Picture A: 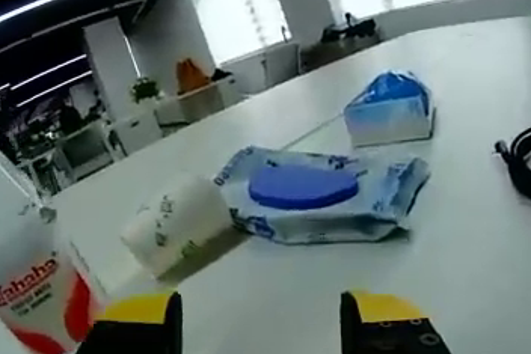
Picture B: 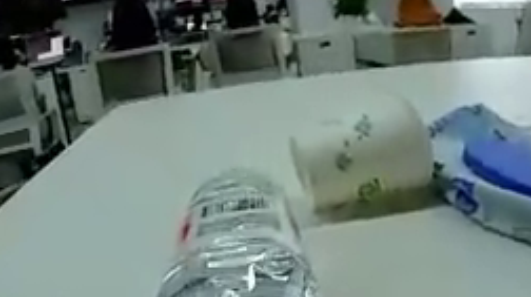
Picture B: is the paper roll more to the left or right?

right

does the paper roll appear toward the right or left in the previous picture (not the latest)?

left

